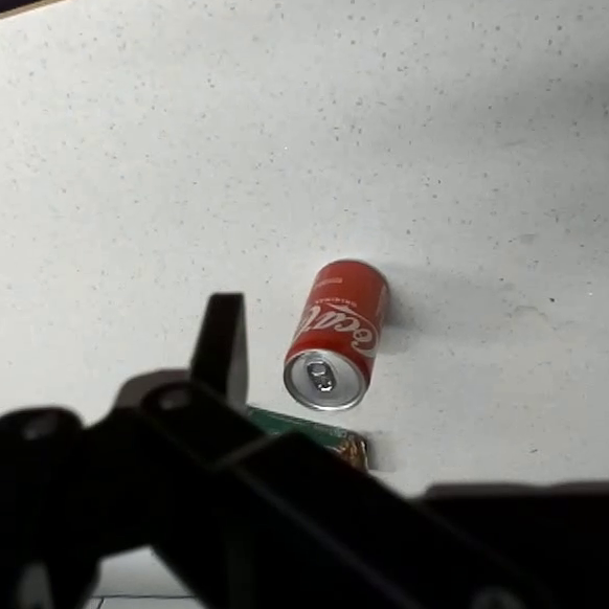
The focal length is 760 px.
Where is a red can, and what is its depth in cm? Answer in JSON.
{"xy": [330, 356], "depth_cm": 48.1}
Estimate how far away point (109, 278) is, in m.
0.623
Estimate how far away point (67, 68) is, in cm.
52.8
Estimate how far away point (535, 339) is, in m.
0.560
